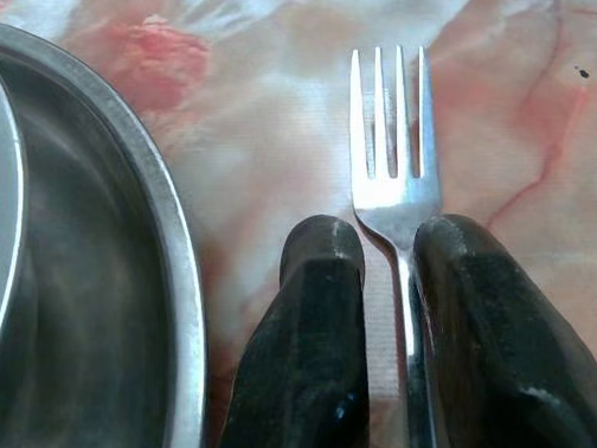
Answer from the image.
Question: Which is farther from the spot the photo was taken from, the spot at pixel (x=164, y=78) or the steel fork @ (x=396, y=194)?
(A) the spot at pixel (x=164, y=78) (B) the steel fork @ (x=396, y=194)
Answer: (A)

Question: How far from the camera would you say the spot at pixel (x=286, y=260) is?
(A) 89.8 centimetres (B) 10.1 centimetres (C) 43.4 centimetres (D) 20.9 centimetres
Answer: (B)

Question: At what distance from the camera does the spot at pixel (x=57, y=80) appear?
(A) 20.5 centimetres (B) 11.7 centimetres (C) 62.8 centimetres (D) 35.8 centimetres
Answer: (B)

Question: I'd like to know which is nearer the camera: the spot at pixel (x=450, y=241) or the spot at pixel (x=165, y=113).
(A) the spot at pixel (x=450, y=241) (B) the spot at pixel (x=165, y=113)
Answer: (A)

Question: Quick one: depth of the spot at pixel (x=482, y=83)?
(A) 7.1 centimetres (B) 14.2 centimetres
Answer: (B)

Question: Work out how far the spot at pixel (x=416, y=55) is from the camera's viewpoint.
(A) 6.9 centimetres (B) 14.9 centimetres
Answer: (B)

